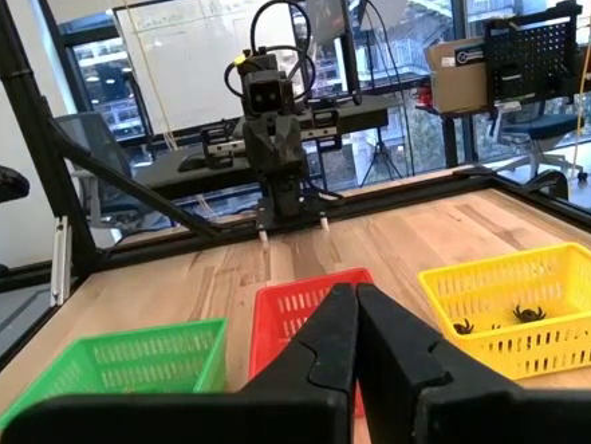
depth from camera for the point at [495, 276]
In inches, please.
15.6
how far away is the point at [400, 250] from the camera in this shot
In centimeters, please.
59.9
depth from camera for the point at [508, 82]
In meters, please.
2.164
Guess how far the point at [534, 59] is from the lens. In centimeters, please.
214.7
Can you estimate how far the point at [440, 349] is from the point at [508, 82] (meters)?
2.463
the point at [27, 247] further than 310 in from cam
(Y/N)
N
